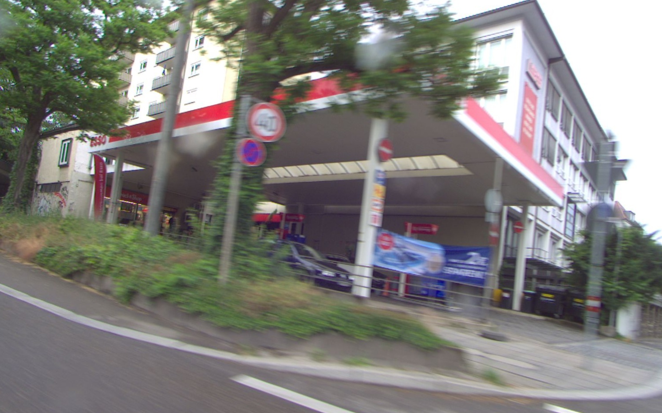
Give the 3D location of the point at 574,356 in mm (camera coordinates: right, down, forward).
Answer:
(5104, 3020, 9033)

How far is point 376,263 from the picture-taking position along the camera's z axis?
1184 cm

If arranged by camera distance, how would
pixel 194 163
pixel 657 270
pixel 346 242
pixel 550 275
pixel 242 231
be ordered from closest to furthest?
1. pixel 242 231
2. pixel 657 270
3. pixel 550 275
4. pixel 194 163
5. pixel 346 242

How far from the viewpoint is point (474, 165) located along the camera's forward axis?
1786 cm

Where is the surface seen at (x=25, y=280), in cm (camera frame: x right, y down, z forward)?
(-628, 146, 882)

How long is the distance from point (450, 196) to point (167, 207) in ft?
79.5

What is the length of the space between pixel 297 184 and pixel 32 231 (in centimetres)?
1581

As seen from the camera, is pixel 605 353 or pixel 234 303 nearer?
pixel 234 303

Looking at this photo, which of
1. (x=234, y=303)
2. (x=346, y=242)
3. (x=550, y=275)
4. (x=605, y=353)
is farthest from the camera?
(x=346, y=242)

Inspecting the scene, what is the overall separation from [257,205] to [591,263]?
1663cm

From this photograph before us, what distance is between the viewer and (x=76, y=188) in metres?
31.3

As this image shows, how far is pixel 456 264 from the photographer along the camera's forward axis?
37.0 ft

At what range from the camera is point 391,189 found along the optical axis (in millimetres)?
24268

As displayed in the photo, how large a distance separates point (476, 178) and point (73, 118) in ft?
60.8

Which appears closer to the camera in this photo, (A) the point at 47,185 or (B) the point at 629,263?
(B) the point at 629,263

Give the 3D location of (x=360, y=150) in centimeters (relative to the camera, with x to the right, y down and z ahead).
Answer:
(117, -214, 1752)

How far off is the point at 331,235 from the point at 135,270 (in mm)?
23759

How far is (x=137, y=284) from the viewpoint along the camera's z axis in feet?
25.0

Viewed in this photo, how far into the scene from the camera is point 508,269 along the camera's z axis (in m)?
23.7

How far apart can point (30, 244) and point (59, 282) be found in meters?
3.48

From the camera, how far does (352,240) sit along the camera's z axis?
30.2 m

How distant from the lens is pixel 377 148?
11940 millimetres
